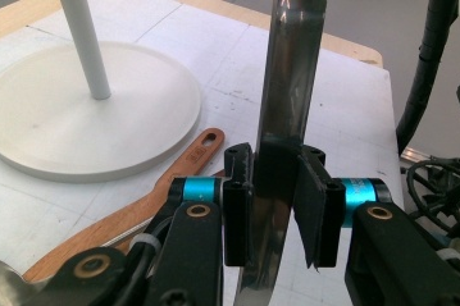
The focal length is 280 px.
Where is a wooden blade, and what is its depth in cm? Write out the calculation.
Location: (117, 223)
Endpoints: (43, 279), (223, 138)
Apparent size = √((223 − 43)² + (279 − 138)²) = 229 px
Real size ≈ 18.0 cm
Depth = focal length × real size ÷ apparent size = 280 × 18.0 ÷ 229 = 22.0 cm
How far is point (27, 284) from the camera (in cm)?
17.4
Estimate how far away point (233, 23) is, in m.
0.47
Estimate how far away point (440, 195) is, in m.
1.04
